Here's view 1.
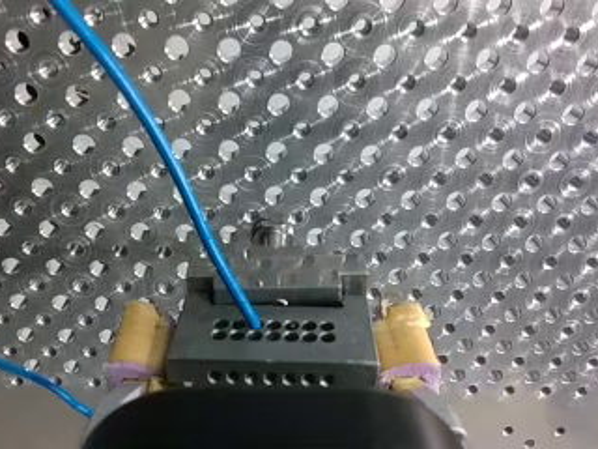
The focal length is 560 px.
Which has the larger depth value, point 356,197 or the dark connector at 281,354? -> Point 356,197.
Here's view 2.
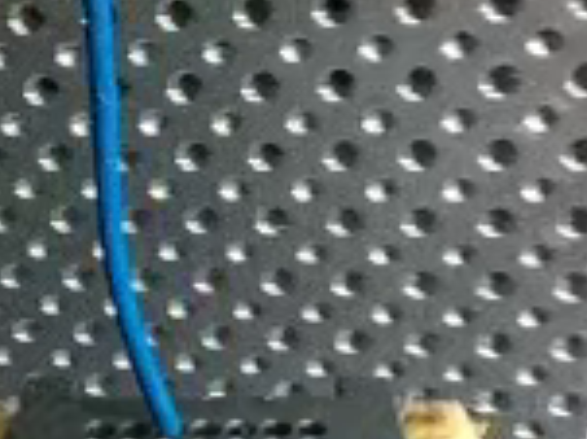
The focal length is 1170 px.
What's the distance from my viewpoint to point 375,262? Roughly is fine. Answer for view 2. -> 33 cm.
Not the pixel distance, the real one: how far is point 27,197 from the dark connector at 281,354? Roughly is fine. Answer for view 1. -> 18 cm.
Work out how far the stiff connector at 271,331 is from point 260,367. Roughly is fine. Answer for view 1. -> 1 cm.
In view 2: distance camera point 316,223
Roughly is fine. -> 32 cm.
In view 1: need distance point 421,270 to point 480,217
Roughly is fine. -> 4 cm.
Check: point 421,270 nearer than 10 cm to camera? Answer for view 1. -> No.
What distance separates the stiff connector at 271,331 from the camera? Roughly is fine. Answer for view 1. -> 11 cm.
